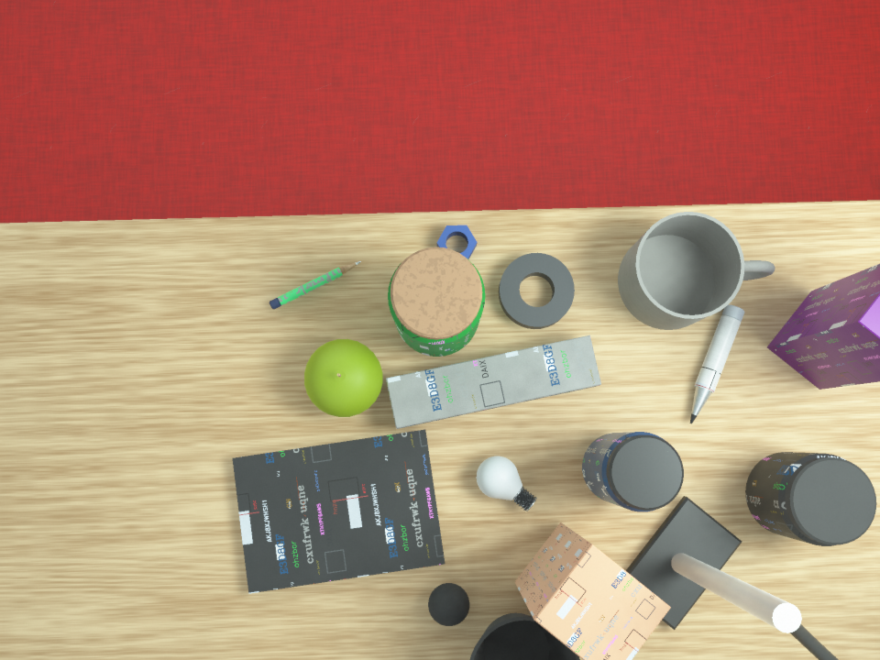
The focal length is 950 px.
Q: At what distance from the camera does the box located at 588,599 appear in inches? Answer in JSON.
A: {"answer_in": 26.4}
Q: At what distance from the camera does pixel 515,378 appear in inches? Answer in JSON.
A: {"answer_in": 32.9}
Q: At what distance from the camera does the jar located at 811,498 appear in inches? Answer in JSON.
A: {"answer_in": 29.5}
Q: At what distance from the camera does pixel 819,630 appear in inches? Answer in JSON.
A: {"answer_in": 33.3}
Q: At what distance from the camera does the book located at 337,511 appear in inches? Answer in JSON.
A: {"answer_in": 33.3}
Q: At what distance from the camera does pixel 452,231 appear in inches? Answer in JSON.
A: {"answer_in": 34.2}
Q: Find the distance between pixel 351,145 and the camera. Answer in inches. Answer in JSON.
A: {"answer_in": 65.4}
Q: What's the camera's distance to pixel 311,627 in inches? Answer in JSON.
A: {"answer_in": 33.3}
